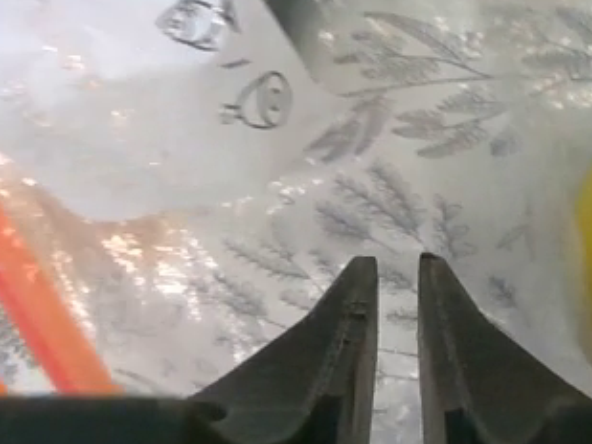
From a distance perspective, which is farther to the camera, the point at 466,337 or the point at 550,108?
the point at 550,108

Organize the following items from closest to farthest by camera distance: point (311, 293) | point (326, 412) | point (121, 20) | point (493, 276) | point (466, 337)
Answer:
point (326, 412), point (466, 337), point (121, 20), point (493, 276), point (311, 293)

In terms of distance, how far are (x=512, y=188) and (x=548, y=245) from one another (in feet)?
0.054

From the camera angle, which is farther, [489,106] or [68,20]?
[489,106]

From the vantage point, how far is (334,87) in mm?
183

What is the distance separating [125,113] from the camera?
12.6 cm

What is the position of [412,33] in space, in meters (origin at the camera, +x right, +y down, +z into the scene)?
(0.027, -0.043, 0.169)

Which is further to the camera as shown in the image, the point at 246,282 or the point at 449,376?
the point at 246,282

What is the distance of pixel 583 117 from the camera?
0.522 feet

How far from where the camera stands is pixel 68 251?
0.791 ft

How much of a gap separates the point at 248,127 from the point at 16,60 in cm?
3.7

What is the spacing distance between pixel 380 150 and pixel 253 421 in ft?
0.394

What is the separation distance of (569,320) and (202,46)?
112 mm

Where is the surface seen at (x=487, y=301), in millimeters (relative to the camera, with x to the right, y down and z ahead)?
(48, 20, 186)

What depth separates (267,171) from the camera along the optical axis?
0.135 m

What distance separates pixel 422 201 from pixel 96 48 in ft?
0.297

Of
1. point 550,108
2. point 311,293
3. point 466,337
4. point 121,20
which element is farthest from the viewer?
point 311,293

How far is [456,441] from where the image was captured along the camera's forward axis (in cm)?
6.4

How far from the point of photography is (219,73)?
123 millimetres

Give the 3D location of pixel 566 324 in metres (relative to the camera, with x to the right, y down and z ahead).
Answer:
(0.066, 0.025, 0.179)

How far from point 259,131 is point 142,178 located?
0.070ft

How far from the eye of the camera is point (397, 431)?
0.212 m

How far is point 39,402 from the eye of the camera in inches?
1.46
